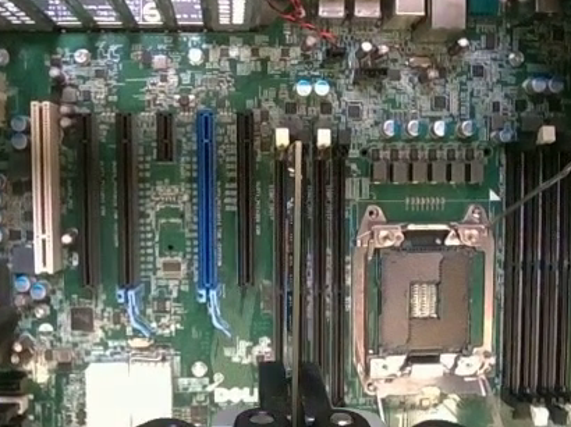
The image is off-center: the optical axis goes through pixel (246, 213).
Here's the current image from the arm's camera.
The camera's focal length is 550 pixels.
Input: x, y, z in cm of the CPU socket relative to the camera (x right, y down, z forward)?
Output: 9.4, 4.2, 29.3
